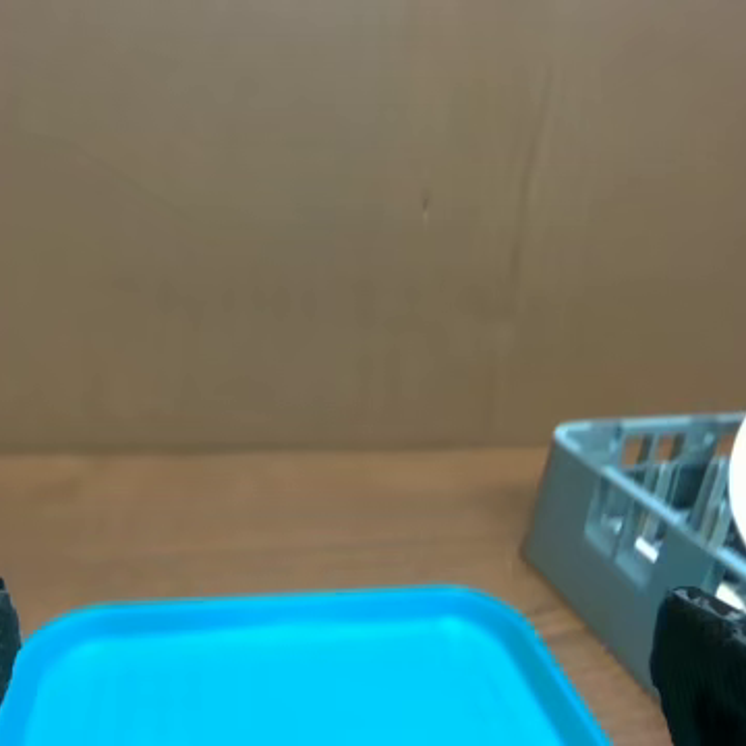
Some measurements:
> From the wrist camera view, how far is the grey pegged dishwasher rack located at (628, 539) from the fingertips (centimetres)?
38.2
